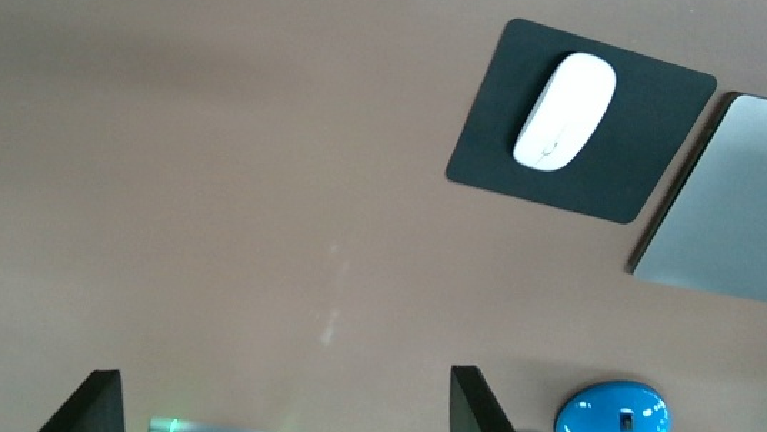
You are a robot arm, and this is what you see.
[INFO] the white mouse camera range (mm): 473
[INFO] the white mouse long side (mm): 108
